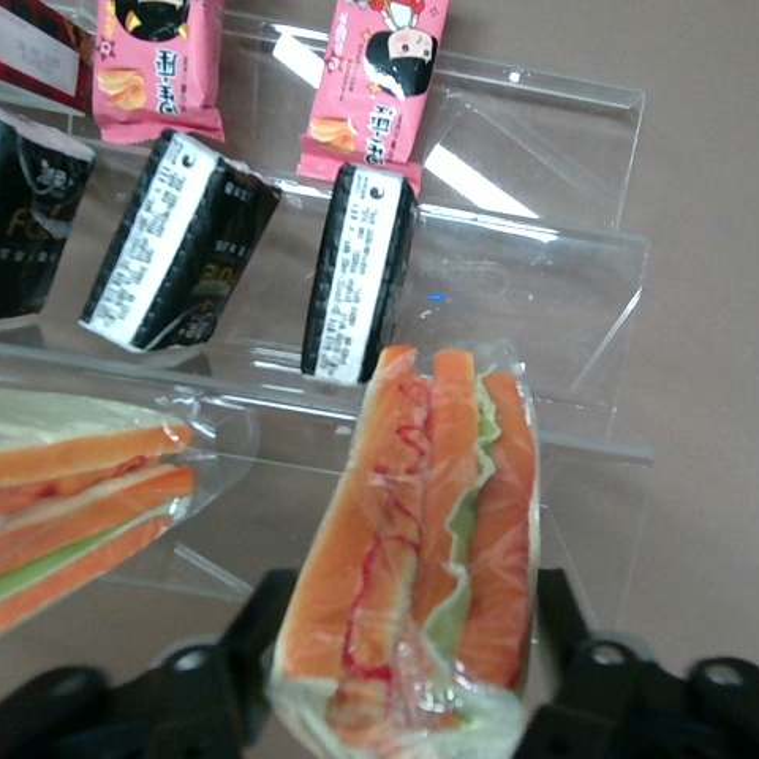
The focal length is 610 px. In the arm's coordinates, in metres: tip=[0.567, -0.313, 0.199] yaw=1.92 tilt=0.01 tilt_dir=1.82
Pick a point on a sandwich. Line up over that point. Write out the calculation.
Sandwich: at (400, 649)
Going straight down, the gripper lands at: (420, 589)
Error right in the image ≈ -0.001 m
Error up in the image ≈ 0.008 m (as if seen from straight overhead; perspective puts the point's pixel below the landing spot)
Image right, in the arm's axes = (cos(yaw), sin(yaw)) = (cos(1.92), sin(1.92)) = (-0.342, 0.940)
Image up, in the arm's axes = (-sin(yaw), cos(yaw)) = (-0.940, -0.342)
Move = error right × image right + error up × image up = -0.001 × (-0.342, 0.940) + 0.008 × (-0.940, -0.342) = (-0.007, -0.004) m
New position = tip + move = (0.567, -0.313) + (-0.007, -0.004) = (0.560, -0.317) m
Distance to move = √((-0.007)² + (-0.004)²) = 0.008 m
Lined up before moving (within 0.02 m)? 0.008 < 0.02, so yes
